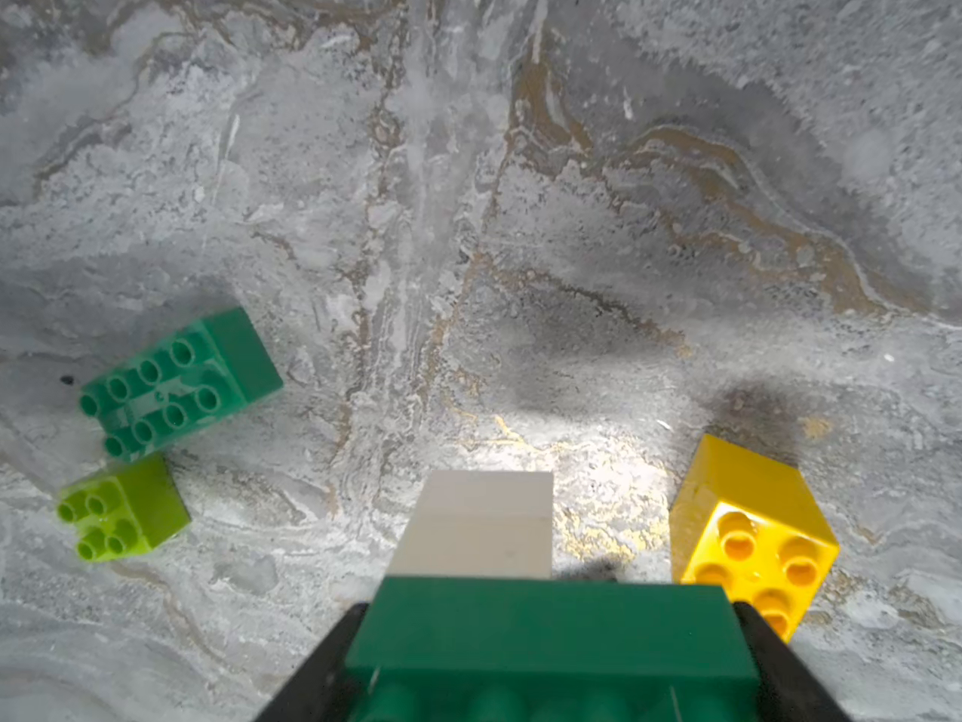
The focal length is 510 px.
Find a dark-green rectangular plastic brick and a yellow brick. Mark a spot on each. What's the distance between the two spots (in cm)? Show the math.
Dark-green rectangular plastic brick: pixel (207, 371), depth ≈ 17.2 cm
Yellow brick: pixel (754, 541), depth ≈ 13.1 cm
Difference in the image plane ≈ 17.4 cm
Depth difference = 17.2 - 13.1 = 4.1 cm
Total distance = sqrt(difference in the image plane^2 + depth difference^2) = sqrt(17.4^2 + 4.1^2) = 17.9 cm
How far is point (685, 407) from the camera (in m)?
0.164
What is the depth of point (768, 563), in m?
0.133
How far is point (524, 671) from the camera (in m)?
0.071
